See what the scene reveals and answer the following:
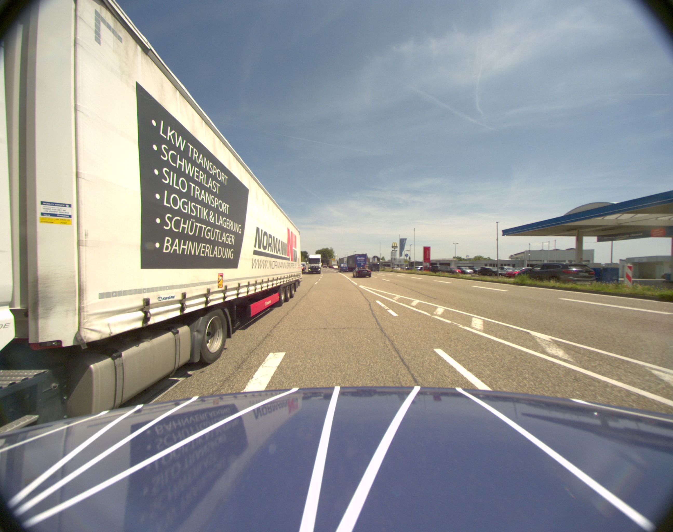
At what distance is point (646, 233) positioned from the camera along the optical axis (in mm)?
18105

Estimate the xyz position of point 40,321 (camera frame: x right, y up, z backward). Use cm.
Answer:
(-216, -38, -172)

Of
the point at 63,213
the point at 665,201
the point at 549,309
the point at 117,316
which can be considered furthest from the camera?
the point at 665,201

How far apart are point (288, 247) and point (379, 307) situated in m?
4.83

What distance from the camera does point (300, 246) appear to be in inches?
604

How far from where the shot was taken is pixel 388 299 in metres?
10.8

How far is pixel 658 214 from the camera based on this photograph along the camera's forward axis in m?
17.0

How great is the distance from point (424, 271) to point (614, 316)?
89.9 ft

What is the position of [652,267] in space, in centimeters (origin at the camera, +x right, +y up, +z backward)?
(5086, 13, -3823)

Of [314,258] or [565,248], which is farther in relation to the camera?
[565,248]

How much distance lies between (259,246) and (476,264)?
85.0 metres

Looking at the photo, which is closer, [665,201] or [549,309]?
[549,309]

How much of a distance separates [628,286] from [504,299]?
556cm

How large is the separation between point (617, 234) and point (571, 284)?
48.4 ft

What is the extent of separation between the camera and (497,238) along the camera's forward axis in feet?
113

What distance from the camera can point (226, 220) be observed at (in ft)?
14.3

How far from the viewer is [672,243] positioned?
2262cm

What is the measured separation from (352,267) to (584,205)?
4430 centimetres

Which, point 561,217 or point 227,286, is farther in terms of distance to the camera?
point 561,217

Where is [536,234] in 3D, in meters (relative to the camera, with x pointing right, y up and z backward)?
(22.20, 3.84, -26.39)

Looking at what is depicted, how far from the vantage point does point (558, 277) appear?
14.3 m

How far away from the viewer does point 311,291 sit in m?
15.9

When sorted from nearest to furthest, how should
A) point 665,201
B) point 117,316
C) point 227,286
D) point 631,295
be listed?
point 117,316 → point 227,286 → point 631,295 → point 665,201
